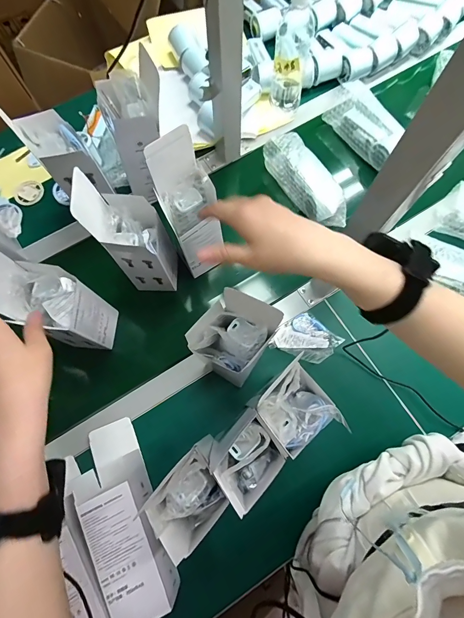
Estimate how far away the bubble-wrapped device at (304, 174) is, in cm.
61.4
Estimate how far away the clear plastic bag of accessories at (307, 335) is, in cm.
54.7
